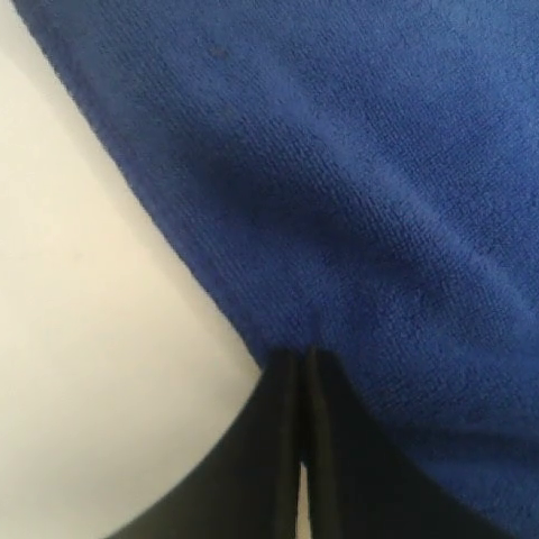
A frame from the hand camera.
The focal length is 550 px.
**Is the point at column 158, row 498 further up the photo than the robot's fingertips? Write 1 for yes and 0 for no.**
0.

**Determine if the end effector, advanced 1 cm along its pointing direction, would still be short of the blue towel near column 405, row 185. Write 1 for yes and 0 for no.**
1

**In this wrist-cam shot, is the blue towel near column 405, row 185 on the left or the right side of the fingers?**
Right.

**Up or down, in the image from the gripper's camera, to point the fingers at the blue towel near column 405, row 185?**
Up.

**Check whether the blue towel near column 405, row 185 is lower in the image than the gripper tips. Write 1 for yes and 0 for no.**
0.

